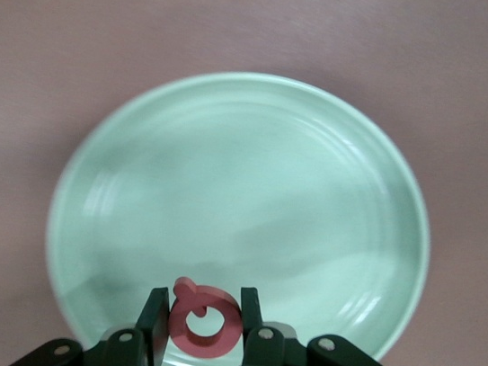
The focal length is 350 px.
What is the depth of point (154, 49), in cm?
17.9
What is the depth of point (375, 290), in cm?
19.8
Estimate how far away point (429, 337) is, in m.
0.221
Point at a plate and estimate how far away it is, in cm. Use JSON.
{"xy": [231, 182], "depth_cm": 19.2}
